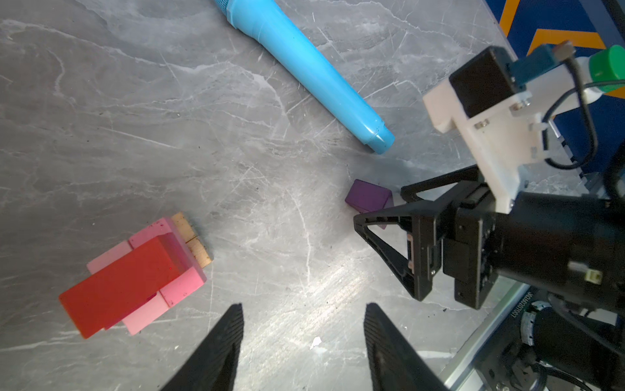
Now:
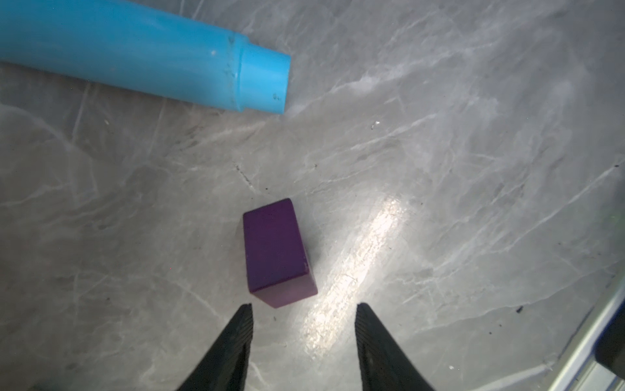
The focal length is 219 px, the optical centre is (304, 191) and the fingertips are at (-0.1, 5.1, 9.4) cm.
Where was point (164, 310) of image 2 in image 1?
[281, 210]
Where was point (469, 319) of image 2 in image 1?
[420, 302]
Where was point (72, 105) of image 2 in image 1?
[295, 100]
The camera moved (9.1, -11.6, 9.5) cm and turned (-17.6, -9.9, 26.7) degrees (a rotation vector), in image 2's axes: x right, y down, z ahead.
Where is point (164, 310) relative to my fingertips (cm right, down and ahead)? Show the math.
In image 1: (281, 210)
Lens distortion: small
With the camera's turn undone = (281, 210) rotated by (17.6, 9.9, -26.7) degrees = (313, 144)
Disparity in y = 144 - 310 = -166 px
Pixels from centre = 144 - 191 = -47 px
Depth = (focal length * move down - pixels from centre * move ahead) / disparity = (219 * (-11.6) - (-47) * 9.5) / (-166) = (-2540.4 - (-446.5)) / (-166) = -2093.9 / (-166) = 12.6 cm
Right of the camera ~ -8.0 cm
Down from the camera ~ 6.4 cm
Offset = (right, down, depth) - fingertips = (-8.0, 6.4, 12.6) - (-0.1, 5.1, 9.4) = (-7.9, 1.3, 3.2) cm
Between the fingers? no
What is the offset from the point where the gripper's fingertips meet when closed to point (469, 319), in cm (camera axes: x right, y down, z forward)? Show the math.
In image 1: (420, 302)
Lens distortion: small
With the camera's turn undone = (420, 302) rotated by (17.6, 9.9, -26.7) degrees = (489, 164)
Disparity in y = 164 - 319 = -155 px
Pixels from centre = 164 - 191 = -27 px
Depth = (focal length * move down - pixels from centre * move ahead) / disparity = (219 * (-11.6) - (-27) * 9.5) / (-155) = (-2540.4 - (-256.5)) / (-155) = -2283.9 / (-155) = 14.7 cm
Right of the camera ~ 11.1 cm
Down from the camera ~ 8.0 cm
Offset = (right, down, depth) - fingertips = (11.1, 8.0, 14.7) - (-0.1, 5.1, 9.4) = (11.2, 2.9, 5.3) cm
Between the fingers? no
